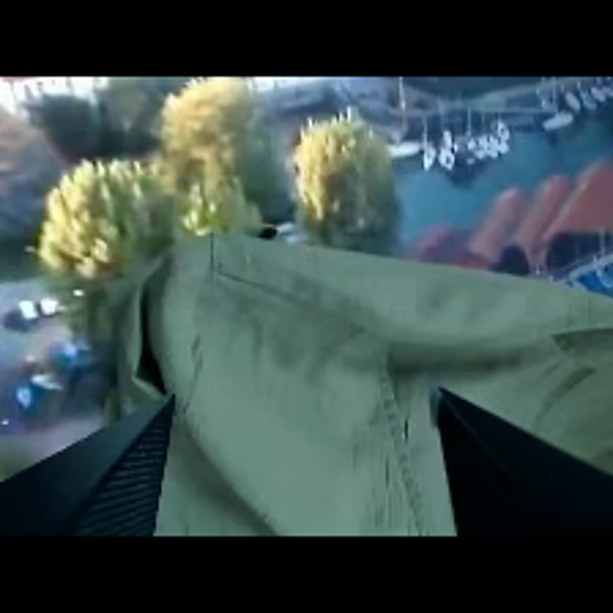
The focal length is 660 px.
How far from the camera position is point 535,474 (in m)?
0.09

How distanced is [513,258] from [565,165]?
0.06 m

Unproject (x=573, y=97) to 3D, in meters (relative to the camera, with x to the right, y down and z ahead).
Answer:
(0.158, -0.121, 0.361)

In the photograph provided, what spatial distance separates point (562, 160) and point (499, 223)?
5.3 centimetres

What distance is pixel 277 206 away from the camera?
1.016ft

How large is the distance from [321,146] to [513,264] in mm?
129

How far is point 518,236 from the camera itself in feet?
1.18

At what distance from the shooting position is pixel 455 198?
0.34 metres

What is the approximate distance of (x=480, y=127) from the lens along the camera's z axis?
13.55 inches

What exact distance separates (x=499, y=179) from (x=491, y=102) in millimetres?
40

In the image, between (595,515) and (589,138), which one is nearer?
(595,515)

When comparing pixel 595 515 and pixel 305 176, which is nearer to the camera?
pixel 595 515

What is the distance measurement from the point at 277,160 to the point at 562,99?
16.9 centimetres

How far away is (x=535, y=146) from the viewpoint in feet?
1.17

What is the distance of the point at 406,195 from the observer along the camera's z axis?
0.33 meters

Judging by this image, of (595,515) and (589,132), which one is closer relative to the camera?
(595,515)

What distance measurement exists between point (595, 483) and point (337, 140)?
25.6 centimetres

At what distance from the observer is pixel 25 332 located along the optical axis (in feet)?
0.91

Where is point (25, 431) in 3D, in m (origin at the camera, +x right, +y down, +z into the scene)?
(-0.113, 0.049, 0.285)

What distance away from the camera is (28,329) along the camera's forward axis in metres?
0.28

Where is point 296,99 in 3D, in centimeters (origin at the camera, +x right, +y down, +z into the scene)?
(0.5, -10.2, 30.9)
